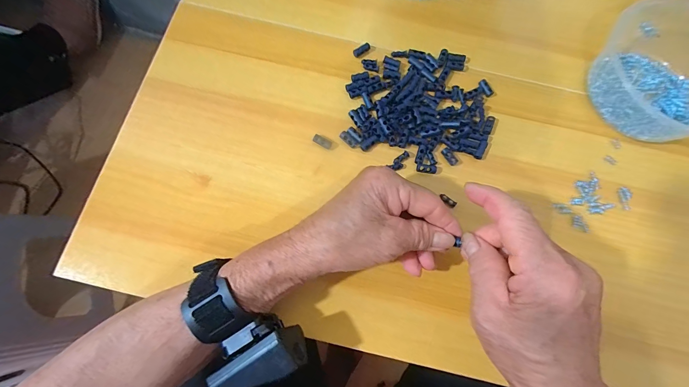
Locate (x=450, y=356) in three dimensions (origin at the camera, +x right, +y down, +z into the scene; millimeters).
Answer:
(88, 136, 248)

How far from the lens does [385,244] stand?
199 millimetres

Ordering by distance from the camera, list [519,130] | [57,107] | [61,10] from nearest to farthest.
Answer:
[519,130]
[61,10]
[57,107]

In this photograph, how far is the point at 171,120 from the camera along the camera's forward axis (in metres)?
0.290

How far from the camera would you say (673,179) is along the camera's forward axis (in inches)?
11.50

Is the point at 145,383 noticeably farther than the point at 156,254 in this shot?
No

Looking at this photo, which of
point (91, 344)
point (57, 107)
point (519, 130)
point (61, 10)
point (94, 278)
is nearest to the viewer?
point (91, 344)

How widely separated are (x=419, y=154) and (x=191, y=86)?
9.24 inches

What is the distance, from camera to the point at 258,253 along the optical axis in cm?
20.5

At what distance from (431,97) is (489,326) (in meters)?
0.213

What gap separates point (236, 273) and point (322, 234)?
0.065 metres

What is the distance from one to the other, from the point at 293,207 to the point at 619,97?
1.100ft

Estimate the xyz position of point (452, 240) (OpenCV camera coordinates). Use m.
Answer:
(0.082, 0.036, 0.225)

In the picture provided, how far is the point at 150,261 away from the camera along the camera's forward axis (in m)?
0.258

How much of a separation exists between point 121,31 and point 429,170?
1.052m

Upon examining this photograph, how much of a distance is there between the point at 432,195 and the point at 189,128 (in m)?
0.234

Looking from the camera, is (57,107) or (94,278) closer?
(94,278)

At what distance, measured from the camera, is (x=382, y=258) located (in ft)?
0.659

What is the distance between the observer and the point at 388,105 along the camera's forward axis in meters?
0.286

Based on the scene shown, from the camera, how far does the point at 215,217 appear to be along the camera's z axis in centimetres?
26.8

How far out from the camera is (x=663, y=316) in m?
0.254

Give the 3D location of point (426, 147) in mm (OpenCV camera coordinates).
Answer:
(78, -44, 284)

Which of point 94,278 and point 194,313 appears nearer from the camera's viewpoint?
point 194,313
